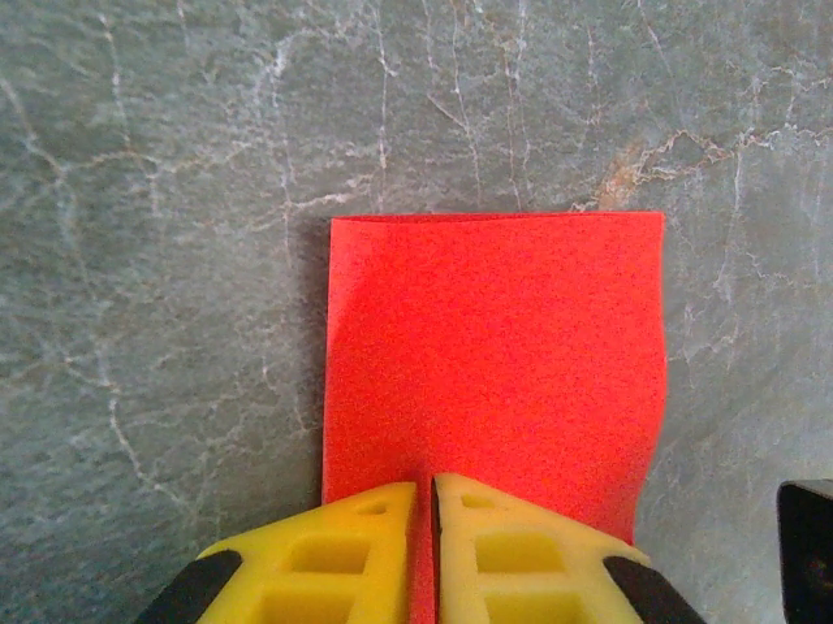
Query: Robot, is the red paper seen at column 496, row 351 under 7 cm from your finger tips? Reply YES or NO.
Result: YES
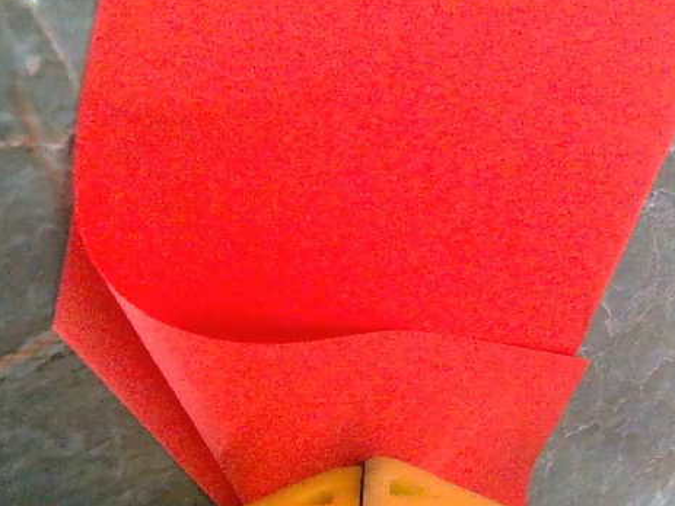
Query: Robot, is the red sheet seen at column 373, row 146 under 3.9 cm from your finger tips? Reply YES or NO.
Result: NO
